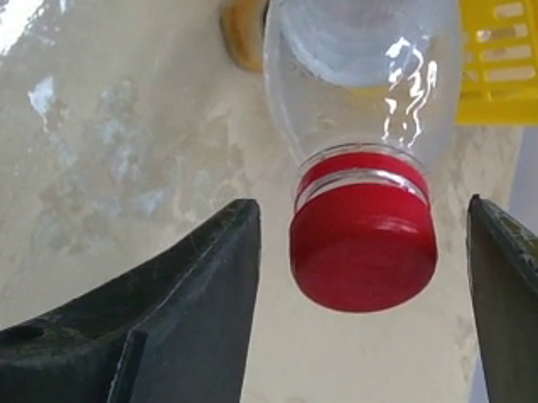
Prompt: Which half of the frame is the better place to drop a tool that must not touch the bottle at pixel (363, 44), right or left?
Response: Left.

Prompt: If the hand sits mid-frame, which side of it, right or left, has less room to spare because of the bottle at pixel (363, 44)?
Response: Right.

